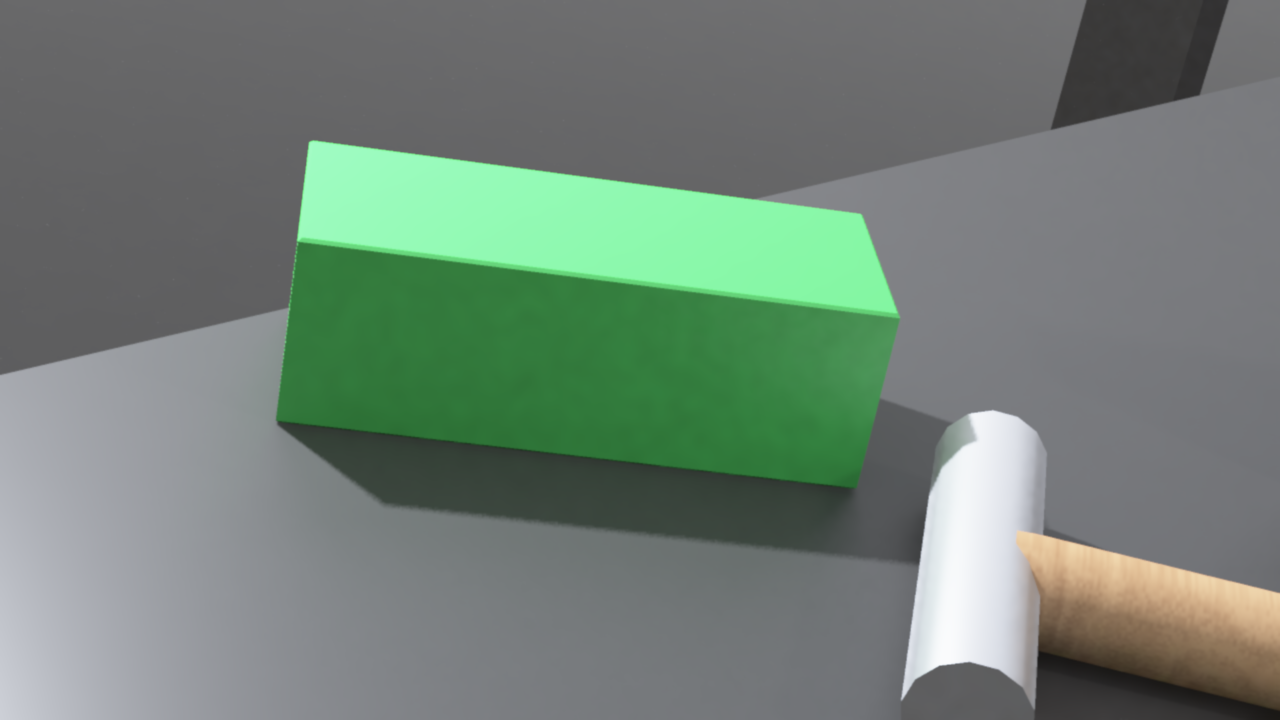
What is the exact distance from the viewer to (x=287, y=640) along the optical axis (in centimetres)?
48.3

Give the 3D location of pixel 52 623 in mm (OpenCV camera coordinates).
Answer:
(-116, 52, 474)

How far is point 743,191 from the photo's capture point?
2.596 metres

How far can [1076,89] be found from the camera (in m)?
2.419

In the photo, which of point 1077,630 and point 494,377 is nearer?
point 1077,630

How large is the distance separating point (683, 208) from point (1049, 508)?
0.380 ft

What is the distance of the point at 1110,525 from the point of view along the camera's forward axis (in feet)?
1.919

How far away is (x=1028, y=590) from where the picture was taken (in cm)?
50.5

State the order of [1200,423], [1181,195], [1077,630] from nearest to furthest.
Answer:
[1077,630], [1200,423], [1181,195]

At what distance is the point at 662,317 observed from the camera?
55.1 cm

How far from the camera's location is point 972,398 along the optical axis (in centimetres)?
63.2

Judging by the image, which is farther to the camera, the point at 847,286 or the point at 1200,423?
the point at 1200,423

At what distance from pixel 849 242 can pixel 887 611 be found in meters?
0.101

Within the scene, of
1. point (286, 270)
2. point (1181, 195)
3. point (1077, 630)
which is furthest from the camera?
point (286, 270)

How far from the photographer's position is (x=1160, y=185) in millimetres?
794

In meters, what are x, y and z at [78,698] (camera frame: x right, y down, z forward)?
(-0.107, 0.064, 0.455)

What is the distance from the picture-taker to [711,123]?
2.754 metres

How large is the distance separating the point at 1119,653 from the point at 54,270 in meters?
1.764

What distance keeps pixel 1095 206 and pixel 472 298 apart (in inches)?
11.44

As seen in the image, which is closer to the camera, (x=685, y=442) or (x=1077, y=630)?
(x=1077, y=630)

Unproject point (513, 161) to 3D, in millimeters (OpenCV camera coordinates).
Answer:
(-135, -212, 2556)

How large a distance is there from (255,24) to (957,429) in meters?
2.302

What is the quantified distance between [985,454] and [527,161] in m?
2.037
